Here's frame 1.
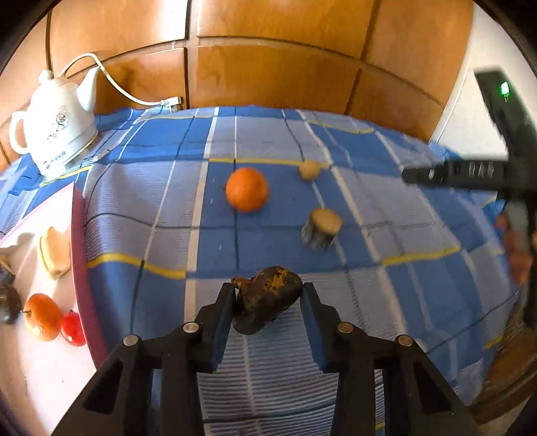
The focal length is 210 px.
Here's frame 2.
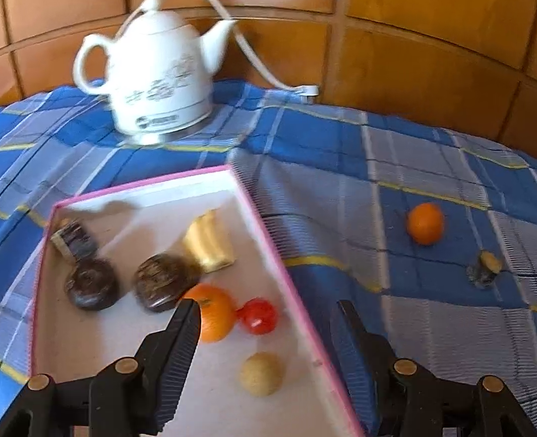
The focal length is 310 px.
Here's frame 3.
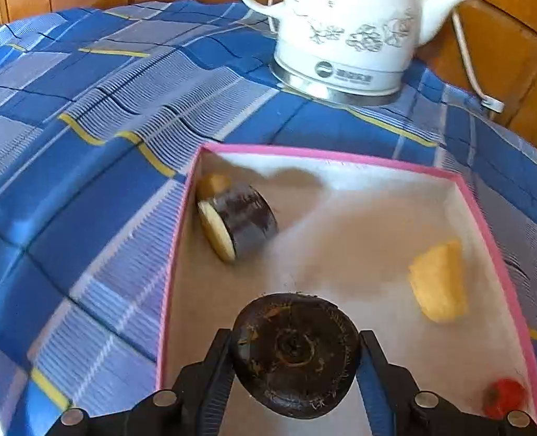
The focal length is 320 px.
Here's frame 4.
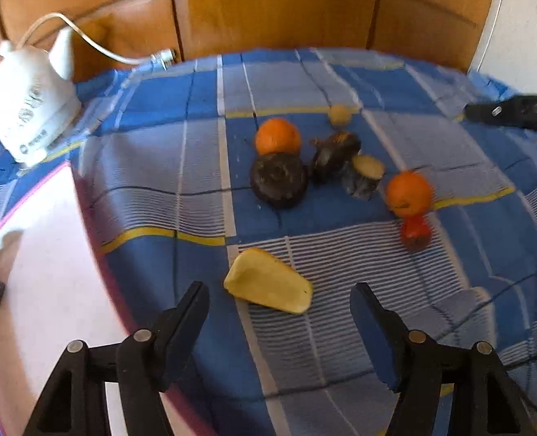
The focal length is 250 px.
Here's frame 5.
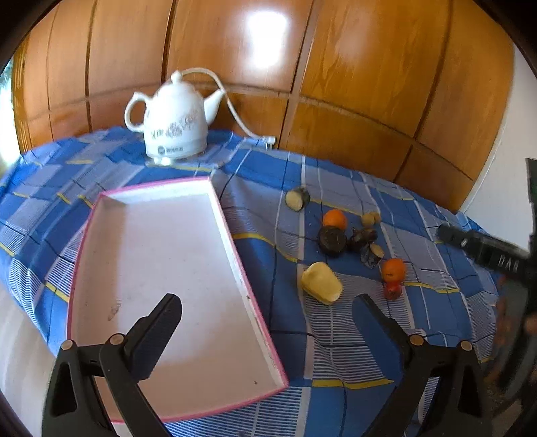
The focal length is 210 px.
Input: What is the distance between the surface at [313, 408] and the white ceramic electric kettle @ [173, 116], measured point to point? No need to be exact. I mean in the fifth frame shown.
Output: roughly 486 millimetres
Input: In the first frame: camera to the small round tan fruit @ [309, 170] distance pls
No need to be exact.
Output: roughly 238 millimetres
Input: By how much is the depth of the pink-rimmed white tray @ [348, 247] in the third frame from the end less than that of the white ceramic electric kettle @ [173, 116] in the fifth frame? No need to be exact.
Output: 136 millimetres
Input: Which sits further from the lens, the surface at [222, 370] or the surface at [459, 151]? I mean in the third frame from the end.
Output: the surface at [459, 151]
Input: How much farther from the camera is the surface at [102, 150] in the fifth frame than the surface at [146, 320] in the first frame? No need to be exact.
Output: 307 millimetres
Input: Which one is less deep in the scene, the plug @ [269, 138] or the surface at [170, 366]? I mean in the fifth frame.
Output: the surface at [170, 366]
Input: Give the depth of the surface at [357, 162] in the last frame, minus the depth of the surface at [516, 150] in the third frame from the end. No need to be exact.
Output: 216 millimetres
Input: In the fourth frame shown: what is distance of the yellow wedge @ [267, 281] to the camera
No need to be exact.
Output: roughly 131 millimetres
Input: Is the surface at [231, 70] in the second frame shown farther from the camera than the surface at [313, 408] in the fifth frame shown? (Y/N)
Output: Y
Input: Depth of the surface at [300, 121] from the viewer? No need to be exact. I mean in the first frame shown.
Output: roughly 359 millimetres
